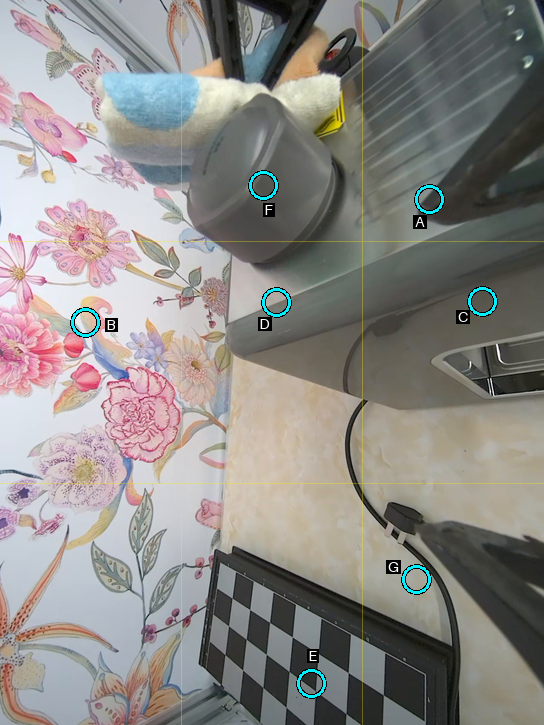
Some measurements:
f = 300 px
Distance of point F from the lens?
14.5 cm
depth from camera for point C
12.5 cm
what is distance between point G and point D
33.7 cm
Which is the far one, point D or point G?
Point G
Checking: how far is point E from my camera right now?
32.8 cm
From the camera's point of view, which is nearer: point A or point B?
Point A
